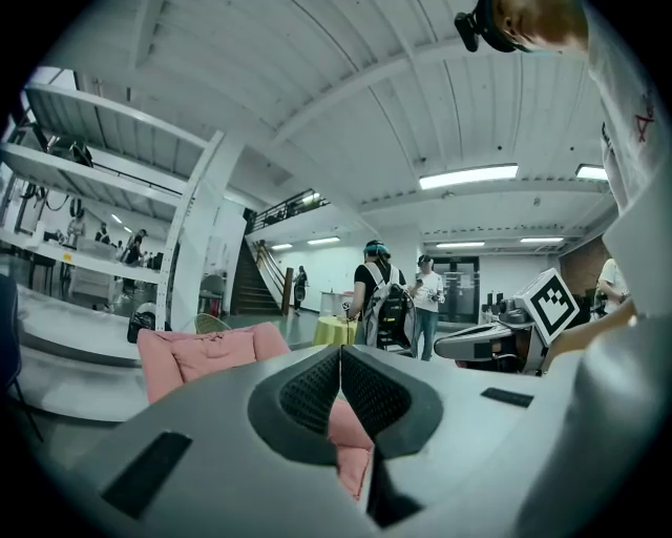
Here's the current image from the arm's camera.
**Can the camera see the pink chair right now? True or false?**
True.

**Estimate the camera's range to point column 377, row 220. Use a full sentence.**
In this image, the depth of point column 377, row 220 is roughly 3.78 metres.

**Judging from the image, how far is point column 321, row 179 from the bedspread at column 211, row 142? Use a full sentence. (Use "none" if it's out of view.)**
none

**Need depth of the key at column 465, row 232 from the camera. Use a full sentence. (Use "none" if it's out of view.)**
none

